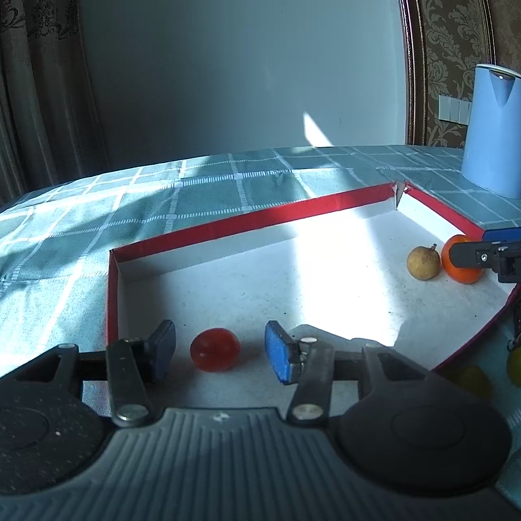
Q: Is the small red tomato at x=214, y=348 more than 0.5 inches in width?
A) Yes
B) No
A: A)
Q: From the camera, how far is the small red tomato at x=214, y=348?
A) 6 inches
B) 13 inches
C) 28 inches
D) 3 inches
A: A)
